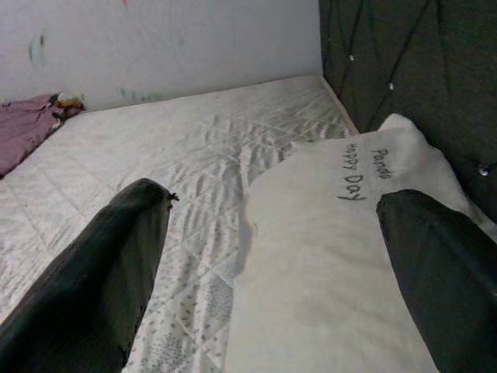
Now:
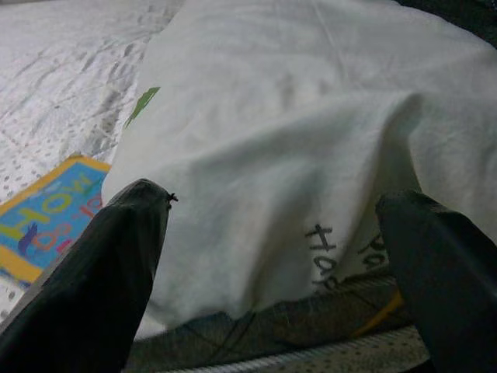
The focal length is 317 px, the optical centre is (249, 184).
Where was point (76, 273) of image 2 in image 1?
on the gripper
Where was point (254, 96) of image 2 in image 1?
out of view
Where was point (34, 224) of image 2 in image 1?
out of view
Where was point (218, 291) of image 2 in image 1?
out of view
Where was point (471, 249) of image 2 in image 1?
on the gripper
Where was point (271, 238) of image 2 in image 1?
out of view
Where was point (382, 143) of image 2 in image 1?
out of view
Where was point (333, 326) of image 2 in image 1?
out of view
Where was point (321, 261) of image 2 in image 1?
out of view
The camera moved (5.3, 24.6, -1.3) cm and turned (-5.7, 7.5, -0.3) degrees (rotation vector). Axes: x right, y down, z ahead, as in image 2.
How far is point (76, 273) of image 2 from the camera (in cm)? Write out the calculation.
Same point in image 1: it moves with the camera, so can't triangulate
Depth ≈ 5.7 cm
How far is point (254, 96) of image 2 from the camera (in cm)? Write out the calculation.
Same point in image 1: out of view, so can't triangulate
Depth ≈ 21.0 cm
